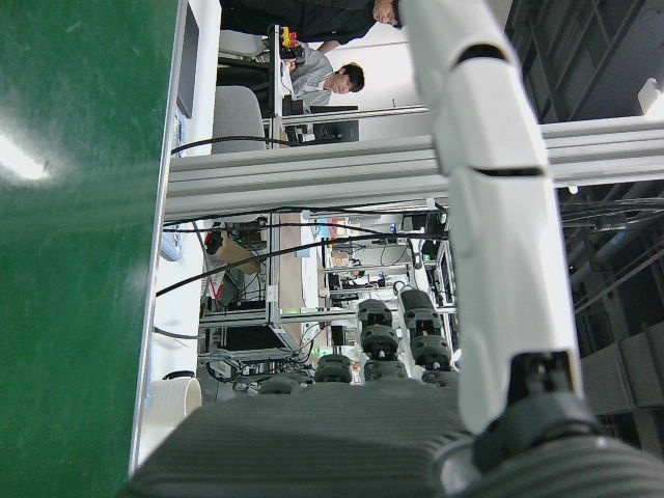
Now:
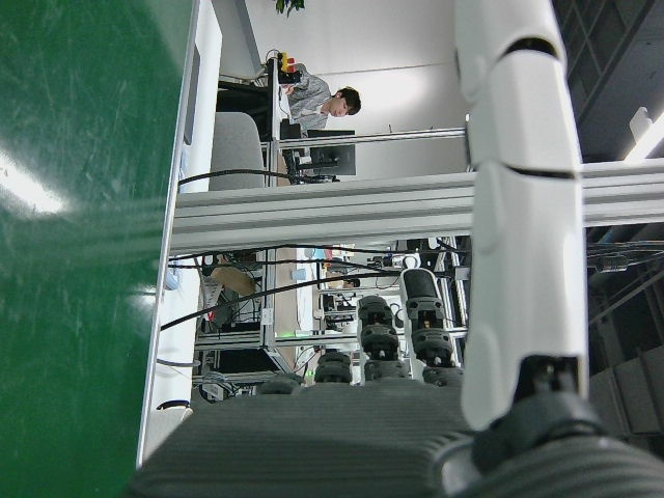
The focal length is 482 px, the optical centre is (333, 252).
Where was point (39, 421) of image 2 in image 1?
[37, 354]
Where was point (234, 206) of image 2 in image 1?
[233, 169]
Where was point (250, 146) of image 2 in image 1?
[251, 121]
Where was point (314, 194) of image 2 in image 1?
[313, 156]
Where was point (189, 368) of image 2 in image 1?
[194, 341]
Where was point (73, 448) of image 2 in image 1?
[72, 384]
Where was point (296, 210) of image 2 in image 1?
[294, 171]
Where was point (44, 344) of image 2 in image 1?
[39, 280]
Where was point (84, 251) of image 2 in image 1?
[78, 194]
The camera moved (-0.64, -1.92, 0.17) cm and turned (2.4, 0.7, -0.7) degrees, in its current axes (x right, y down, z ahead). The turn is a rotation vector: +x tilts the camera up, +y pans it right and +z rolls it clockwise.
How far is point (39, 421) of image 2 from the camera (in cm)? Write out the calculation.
Match in image 1: (37, 354)
Lens distortion: small
Corrected for the turn = (37, 354) rotated by (-2.4, -0.7, 0.7) degrees = (25, 372)
Shift in y = 372 - 421 = -49 px
Pixels from centre = 372 - 252 = 120 px
Depth = (focal length · move down - pixels from centre · move ahead) / shift = (482 · (-1.92) - 120 · 0.17) / (-49) = (-925.44 - 20.4) / (-49) = -945.84 / (-49) = 19.3 cm
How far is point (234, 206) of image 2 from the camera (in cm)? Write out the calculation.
Match in image 1: (233, 169)
Lens distortion: small
Corrected for the turn = (233, 169) rotated by (-2.4, -0.7, 0.7) degrees = (228, 188)
Shift in y = 188 - 206 = -18 px
Pixels from centre = 188 - 252 = -64 px
Depth = (focal length · move down - pixels from centre · move ahead) / shift = (482 · (-1.92) - (-64) · 0.17) / (-18) = (-925.44 - (-10.88)) / (-18) = -914.56 / (-18) = 50.8 cm
